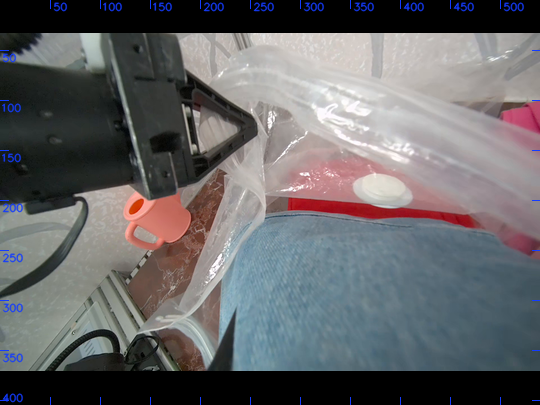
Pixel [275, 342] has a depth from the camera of six centimetres.
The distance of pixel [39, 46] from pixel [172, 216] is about thirty-five centimetres.
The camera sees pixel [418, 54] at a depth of forty-two centimetres.
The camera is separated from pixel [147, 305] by forty-two centimetres.
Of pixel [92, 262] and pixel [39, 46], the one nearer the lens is pixel [39, 46].
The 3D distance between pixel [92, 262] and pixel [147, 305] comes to twenty centimetres.
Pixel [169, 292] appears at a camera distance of forty-two centimetres.
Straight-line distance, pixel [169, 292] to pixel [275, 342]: forty-four centimetres.
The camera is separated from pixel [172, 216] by forty-six centimetres.
